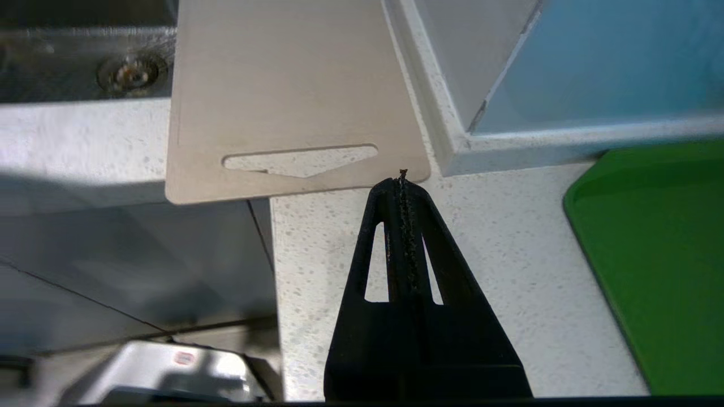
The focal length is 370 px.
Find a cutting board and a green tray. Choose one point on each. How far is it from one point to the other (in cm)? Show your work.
Cutting board: at (290, 81), depth: about 39.3 cm
Green tray: at (645, 201), depth: about 37.0 cm
Offset in the image plane: about 38.9 cm
Depth offset = 39.3 - 37.0 = 2.3 cm
Total distance = sqrt(offset in the image plane^2 + depth offset^2) = sqrt(38.9^2 + 2.3^2) = 39.0 cm
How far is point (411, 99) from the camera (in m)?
0.397
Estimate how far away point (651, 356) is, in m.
0.291
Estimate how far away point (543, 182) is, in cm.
36.9
